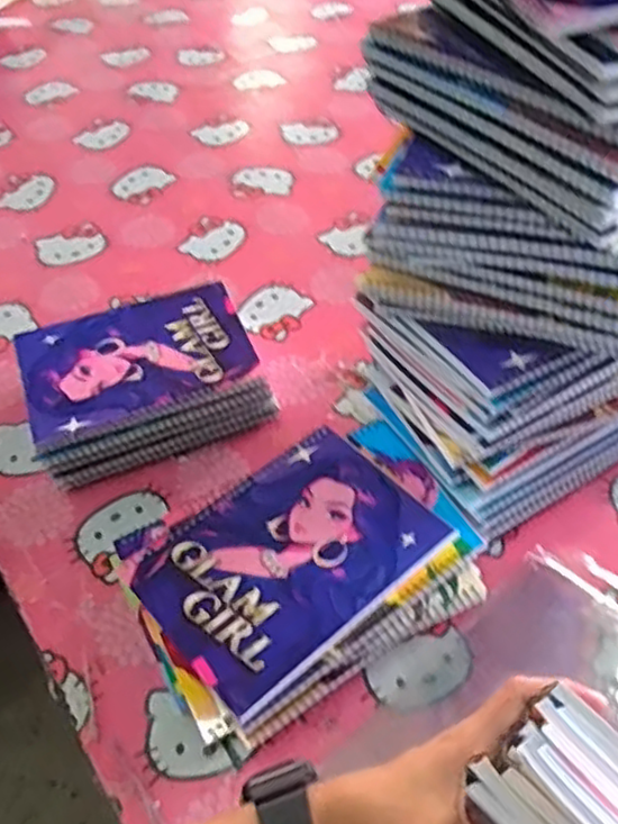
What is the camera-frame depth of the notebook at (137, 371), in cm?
67.9
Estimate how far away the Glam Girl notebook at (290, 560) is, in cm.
54.9
